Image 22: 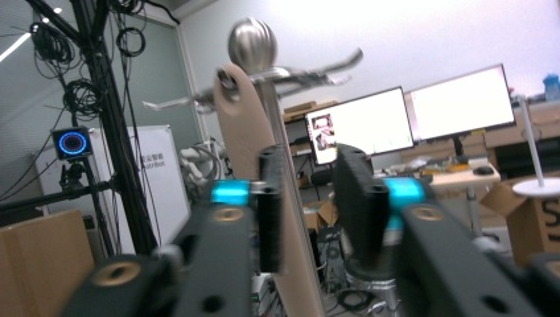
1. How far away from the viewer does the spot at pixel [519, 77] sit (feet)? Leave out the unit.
7.7
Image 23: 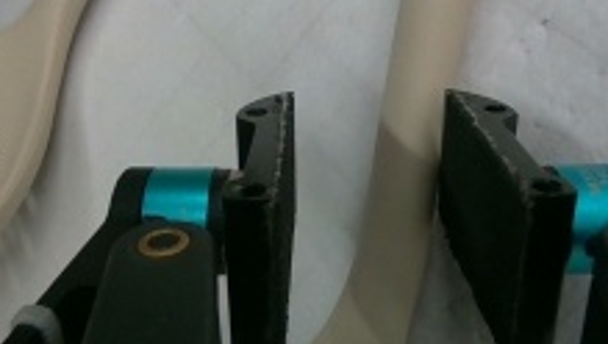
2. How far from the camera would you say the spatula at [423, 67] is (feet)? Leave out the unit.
0.3
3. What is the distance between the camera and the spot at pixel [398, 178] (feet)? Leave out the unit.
0.3
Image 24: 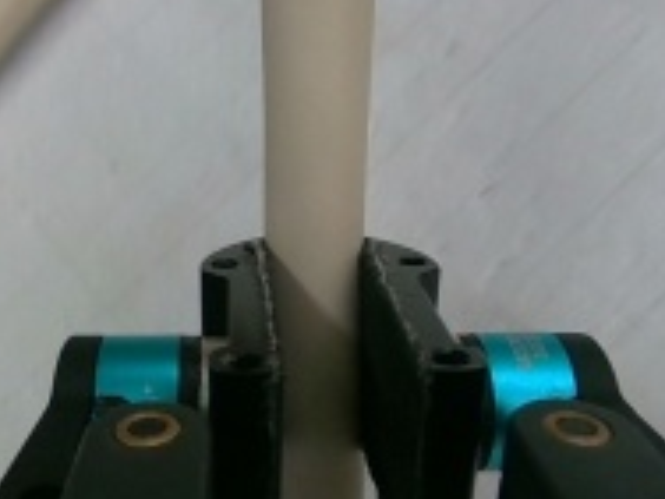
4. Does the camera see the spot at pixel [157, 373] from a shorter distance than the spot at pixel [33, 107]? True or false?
True
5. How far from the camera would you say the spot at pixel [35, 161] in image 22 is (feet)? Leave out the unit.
7.9
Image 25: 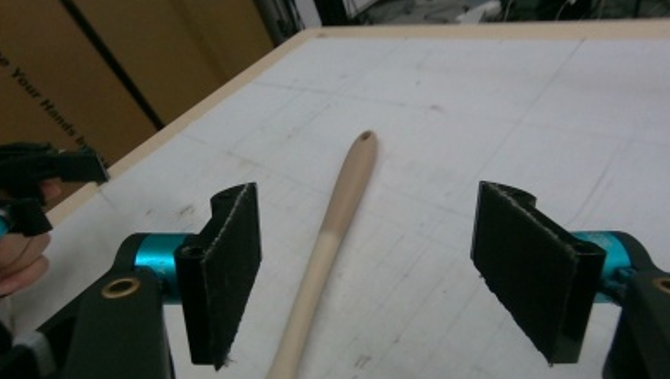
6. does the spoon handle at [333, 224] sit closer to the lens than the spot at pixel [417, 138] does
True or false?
True
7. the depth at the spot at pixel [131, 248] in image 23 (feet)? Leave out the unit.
0.2
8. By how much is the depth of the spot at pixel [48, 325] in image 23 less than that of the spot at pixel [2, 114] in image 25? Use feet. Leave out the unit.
4.7
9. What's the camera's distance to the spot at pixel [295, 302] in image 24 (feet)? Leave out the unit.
0.3
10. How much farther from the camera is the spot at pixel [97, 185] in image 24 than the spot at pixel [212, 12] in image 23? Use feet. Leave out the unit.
0.1
